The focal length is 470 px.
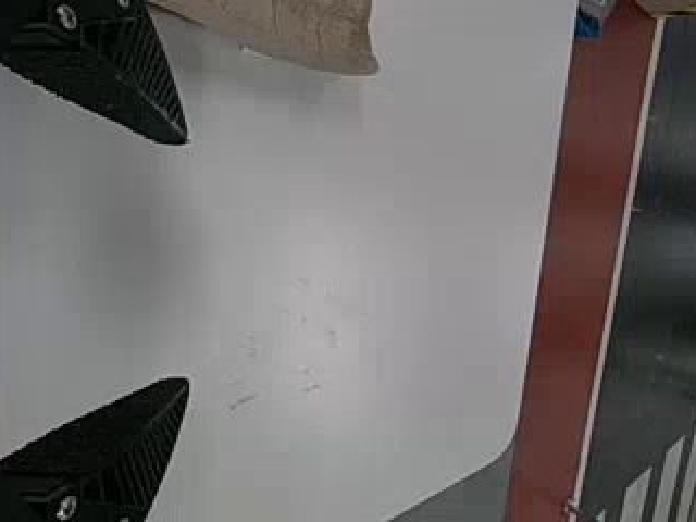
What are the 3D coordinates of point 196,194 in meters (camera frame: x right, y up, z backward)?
(-0.075, 0.033, -0.240)

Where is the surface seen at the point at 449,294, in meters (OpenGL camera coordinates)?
(0.083, -0.028, -0.384)

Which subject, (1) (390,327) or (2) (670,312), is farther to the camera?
(2) (670,312)

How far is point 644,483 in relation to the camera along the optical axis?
3829 millimetres

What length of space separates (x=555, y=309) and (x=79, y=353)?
7.902ft

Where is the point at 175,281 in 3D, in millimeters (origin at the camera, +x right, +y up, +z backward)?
(-86, -10, -241)

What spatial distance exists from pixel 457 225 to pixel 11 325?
29.0cm

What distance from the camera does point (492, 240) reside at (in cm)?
40.8

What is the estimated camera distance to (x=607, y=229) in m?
2.513

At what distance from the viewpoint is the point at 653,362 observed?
11.257 ft

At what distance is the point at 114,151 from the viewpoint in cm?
21.4

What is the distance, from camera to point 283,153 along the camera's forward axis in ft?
0.873

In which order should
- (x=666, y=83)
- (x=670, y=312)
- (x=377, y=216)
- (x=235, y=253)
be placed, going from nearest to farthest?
(x=235, y=253) < (x=377, y=216) < (x=666, y=83) < (x=670, y=312)

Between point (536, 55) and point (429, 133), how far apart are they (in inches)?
5.92

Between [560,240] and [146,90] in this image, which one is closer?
[146,90]

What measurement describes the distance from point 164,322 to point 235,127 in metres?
0.106

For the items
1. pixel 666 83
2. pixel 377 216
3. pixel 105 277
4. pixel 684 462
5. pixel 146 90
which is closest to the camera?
pixel 146 90

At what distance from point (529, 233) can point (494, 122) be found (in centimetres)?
12.1

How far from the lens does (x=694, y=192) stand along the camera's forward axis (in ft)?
11.061

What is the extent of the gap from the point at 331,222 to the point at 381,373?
12.5 centimetres

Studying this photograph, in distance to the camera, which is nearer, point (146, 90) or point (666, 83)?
point (146, 90)

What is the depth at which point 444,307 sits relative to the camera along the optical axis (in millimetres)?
383

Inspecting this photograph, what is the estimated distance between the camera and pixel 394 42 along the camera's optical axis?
0.301 metres
